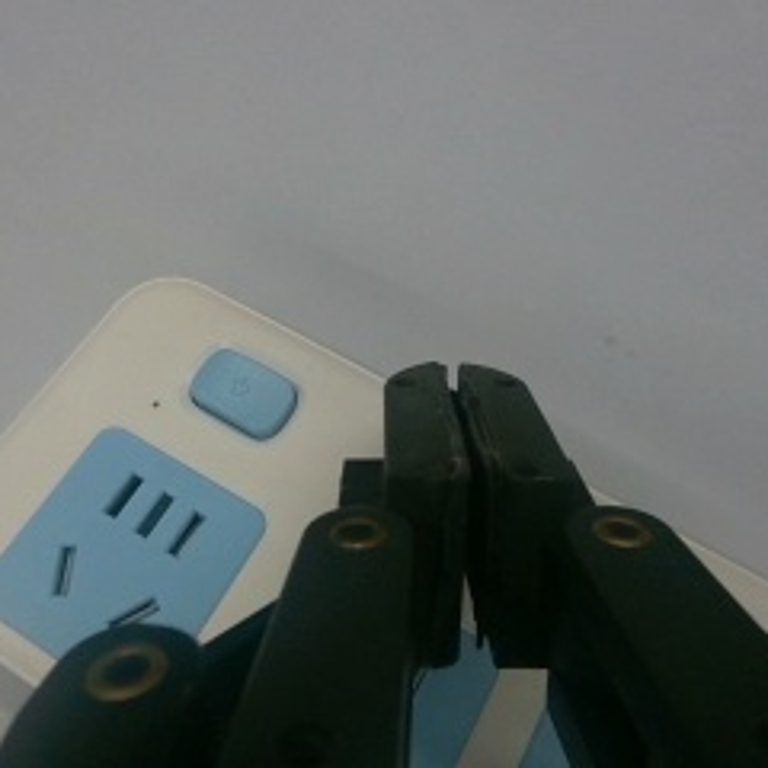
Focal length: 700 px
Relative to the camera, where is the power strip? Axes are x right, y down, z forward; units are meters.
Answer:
[-0.042, 0.021, 0.112]
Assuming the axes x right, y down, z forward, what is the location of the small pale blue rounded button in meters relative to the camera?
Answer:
[-0.025, 0.002, 0.120]
